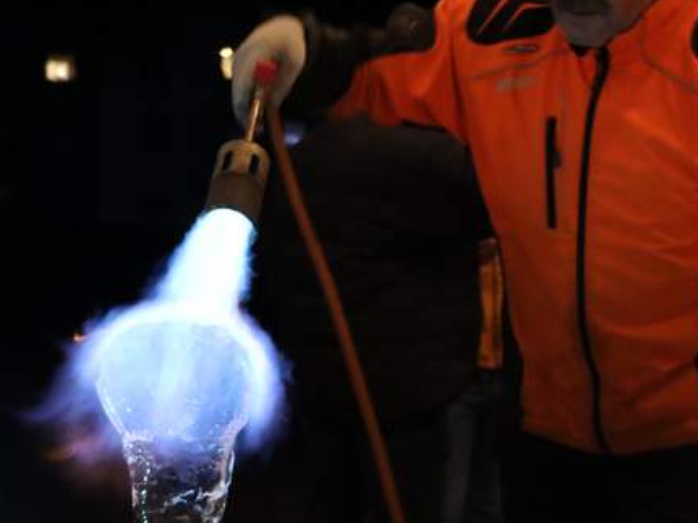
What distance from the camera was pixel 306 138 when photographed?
405 centimetres

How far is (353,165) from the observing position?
3.90m

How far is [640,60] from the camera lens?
242 centimetres

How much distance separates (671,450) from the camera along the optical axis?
2.52 meters

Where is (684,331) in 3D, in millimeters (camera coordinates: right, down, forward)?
(563, 117, 2449)

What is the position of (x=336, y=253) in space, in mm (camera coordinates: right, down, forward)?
(-36, -22, 3971)

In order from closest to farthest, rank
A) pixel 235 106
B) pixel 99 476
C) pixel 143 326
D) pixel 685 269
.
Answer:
pixel 143 326
pixel 235 106
pixel 685 269
pixel 99 476

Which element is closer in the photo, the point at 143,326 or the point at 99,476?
the point at 143,326

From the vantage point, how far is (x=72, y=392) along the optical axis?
1.53 m

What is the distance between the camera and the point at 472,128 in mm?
2538

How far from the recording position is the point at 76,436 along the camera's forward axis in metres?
2.15

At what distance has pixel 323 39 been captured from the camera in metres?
2.29

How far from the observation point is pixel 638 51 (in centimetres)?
242

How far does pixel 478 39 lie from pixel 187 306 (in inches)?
54.8

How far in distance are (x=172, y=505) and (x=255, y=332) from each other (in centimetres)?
18

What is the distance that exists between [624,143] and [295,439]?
8.15 meters

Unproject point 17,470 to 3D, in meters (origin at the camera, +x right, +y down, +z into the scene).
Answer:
(-2.05, 1.29, 8.83)

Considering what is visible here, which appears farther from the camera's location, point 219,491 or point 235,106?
point 235,106

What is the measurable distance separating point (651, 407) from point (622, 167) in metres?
0.42

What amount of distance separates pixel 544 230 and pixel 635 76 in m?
0.29

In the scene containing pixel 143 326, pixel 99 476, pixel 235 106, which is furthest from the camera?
pixel 99 476

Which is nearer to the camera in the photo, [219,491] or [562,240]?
[219,491]

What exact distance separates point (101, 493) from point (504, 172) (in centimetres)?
604
